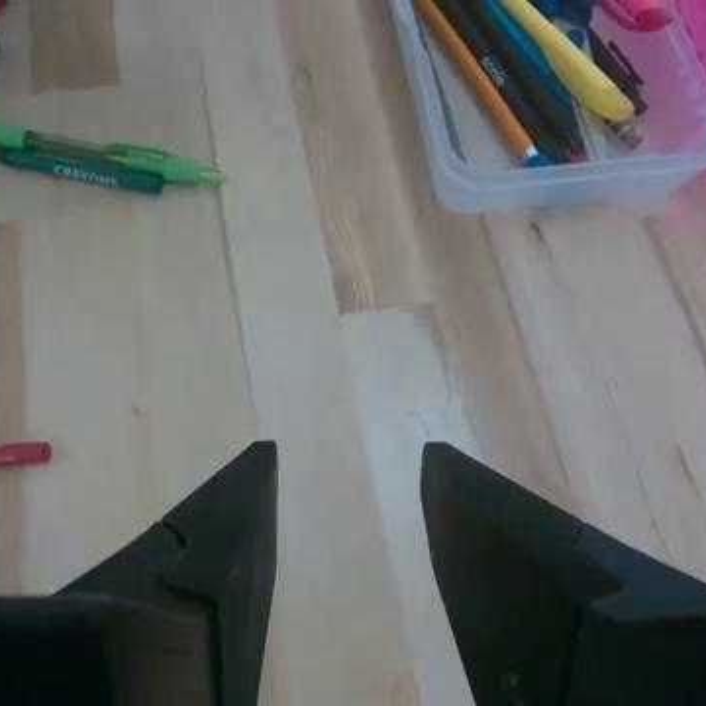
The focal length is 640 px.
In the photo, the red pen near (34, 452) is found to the left of the gripper.
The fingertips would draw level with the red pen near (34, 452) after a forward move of 13.2 cm.
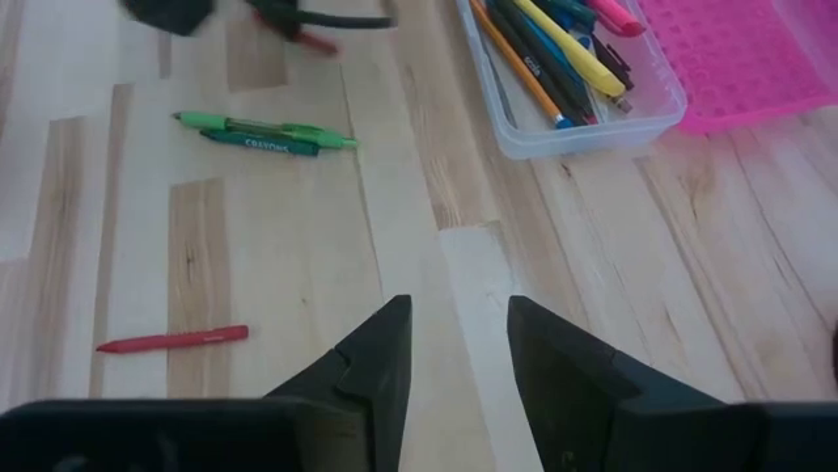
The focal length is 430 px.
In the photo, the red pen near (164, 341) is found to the left of the gripper.
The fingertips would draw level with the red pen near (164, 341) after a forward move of 12.0 cm.
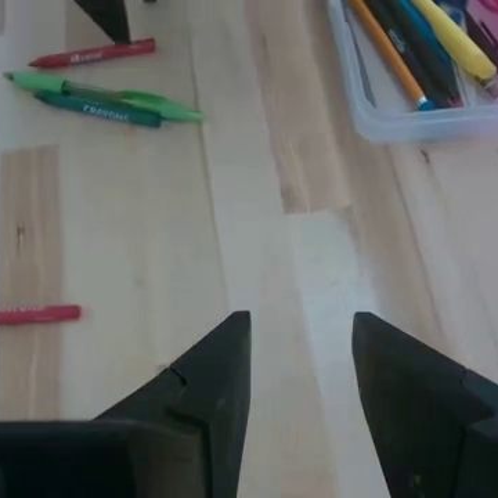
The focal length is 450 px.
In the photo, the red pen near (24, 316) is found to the left of the gripper.
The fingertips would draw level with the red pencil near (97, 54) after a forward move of 24.9 cm.
